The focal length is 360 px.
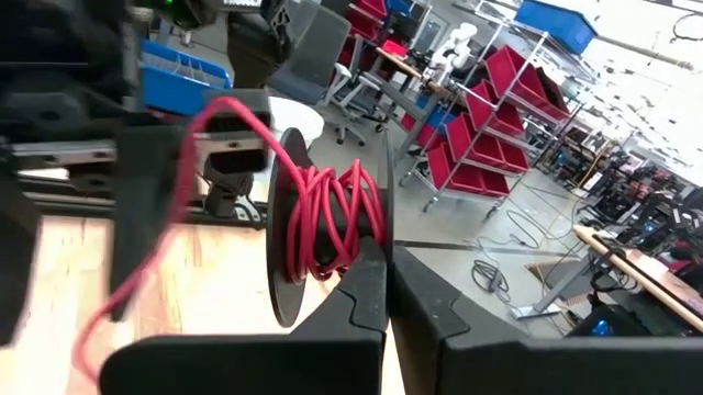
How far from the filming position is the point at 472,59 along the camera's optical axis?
11.349 ft

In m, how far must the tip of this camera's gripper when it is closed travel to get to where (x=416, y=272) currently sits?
0.027

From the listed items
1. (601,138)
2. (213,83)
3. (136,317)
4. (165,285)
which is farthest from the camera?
(601,138)

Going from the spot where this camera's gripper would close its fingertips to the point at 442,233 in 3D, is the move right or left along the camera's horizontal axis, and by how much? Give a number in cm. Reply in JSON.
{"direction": "right", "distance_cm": 78.5}

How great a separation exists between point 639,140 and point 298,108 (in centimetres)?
516.2

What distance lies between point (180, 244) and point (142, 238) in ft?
1.777

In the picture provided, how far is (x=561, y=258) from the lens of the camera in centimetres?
378.9

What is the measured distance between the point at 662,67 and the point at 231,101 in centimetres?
620.8

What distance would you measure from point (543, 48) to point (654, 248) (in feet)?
6.045

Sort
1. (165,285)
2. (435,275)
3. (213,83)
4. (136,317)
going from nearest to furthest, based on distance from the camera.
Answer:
(435,275)
(136,317)
(165,285)
(213,83)

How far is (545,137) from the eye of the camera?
3.923m

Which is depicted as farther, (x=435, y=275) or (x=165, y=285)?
(x=165, y=285)

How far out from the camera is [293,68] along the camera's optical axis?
9.833ft

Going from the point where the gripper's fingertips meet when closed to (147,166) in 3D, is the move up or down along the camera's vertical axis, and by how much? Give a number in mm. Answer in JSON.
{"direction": "up", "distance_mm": 32}

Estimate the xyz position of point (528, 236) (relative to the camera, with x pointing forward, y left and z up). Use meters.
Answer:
(4.187, -2.077, -0.442)

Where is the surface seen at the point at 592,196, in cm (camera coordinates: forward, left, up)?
(553.4, -375.7, 3.5)

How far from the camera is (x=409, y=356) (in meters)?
0.076

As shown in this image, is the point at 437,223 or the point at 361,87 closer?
the point at 437,223

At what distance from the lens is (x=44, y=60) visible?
147 millimetres

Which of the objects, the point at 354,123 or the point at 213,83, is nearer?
the point at 213,83

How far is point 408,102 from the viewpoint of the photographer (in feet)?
12.365

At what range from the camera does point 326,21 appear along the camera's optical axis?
2878 millimetres

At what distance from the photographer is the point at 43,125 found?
0.489 ft

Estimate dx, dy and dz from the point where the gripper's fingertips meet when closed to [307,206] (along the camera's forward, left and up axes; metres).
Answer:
(0.015, 0.027, 0.016)

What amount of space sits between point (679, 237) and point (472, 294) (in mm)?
1598

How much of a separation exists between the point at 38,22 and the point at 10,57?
26mm

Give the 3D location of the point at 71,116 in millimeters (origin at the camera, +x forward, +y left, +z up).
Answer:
(149, 119, 35)
